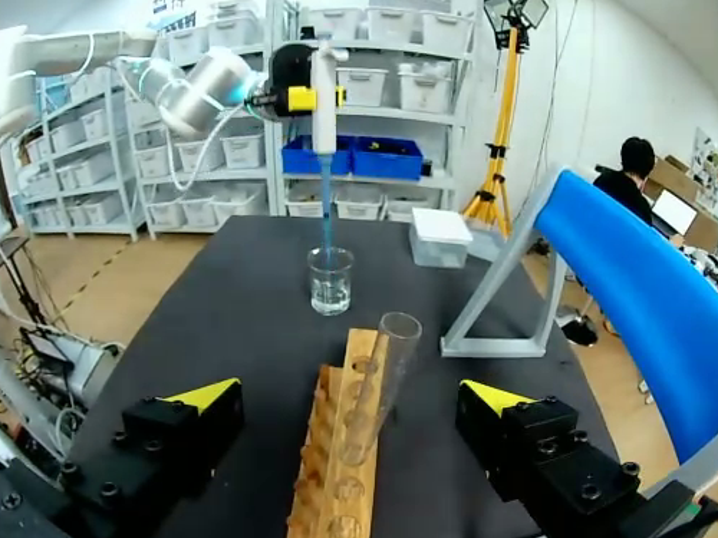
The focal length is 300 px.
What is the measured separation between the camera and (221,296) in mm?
467

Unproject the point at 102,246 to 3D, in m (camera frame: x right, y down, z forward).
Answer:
(-2.340, -0.231, 2.035)

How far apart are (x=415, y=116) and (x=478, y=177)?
909 millimetres

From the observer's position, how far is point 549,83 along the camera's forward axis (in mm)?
1721

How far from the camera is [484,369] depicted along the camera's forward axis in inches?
14.38

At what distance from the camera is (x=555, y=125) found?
192.1 centimetres

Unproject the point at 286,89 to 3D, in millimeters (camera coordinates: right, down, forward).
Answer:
(-96, -242, 349)

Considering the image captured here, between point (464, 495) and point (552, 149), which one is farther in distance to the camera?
point (552, 149)

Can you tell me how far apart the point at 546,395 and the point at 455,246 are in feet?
1.025

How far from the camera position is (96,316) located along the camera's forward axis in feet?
4.468

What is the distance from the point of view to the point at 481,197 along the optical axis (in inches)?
65.00

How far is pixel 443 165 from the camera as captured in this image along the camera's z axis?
223.3 centimetres

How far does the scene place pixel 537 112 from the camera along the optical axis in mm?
1873

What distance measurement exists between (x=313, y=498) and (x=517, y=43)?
6.606ft

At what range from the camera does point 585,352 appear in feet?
4.433

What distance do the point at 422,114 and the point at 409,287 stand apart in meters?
1.449

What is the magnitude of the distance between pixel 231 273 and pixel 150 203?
2094 mm

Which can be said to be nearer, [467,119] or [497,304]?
[497,304]

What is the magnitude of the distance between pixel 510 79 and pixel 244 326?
1.804 metres

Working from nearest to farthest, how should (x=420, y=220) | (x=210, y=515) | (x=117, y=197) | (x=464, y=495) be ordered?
(x=210, y=515)
(x=464, y=495)
(x=420, y=220)
(x=117, y=197)

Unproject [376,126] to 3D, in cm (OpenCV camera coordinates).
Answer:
(14.0, -108.4, 213.3)

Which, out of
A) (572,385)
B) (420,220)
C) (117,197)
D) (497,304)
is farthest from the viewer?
(117,197)

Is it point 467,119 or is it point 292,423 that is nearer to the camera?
point 292,423
